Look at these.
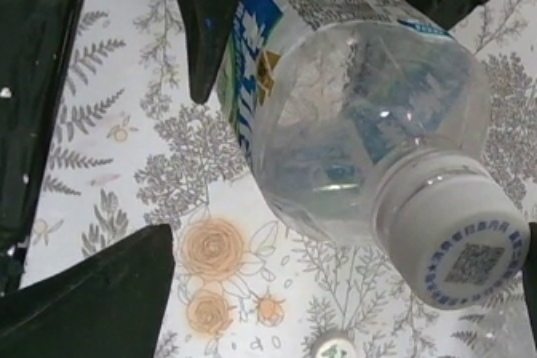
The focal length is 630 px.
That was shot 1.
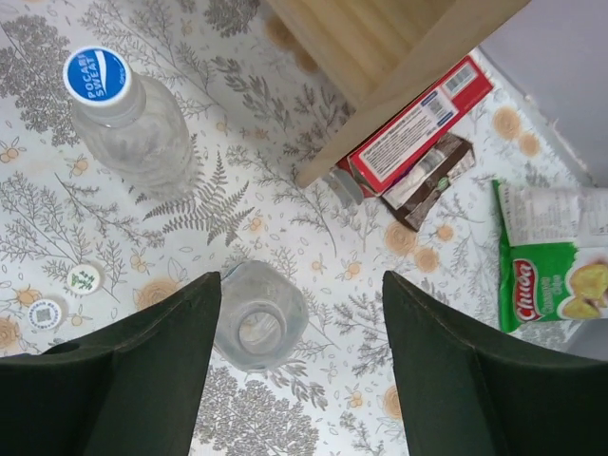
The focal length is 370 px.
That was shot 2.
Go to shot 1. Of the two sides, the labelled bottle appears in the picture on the right.
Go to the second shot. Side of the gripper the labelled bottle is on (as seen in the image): left
